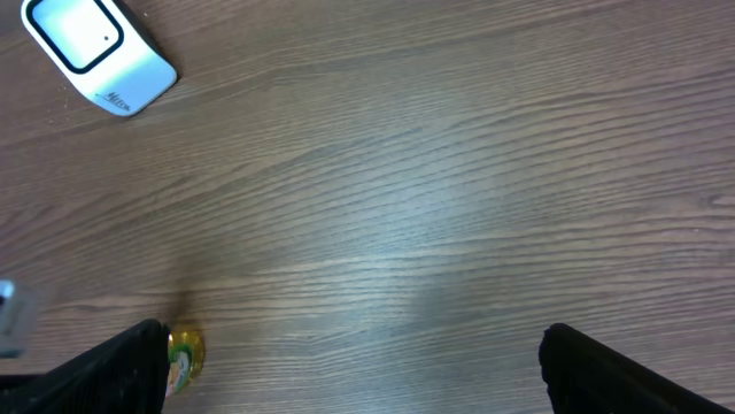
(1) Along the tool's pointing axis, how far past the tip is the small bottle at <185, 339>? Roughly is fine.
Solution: 21 cm
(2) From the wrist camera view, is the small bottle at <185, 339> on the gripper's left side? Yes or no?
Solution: yes
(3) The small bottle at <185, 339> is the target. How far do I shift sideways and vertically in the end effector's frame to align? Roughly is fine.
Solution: left 18 cm, down 21 cm
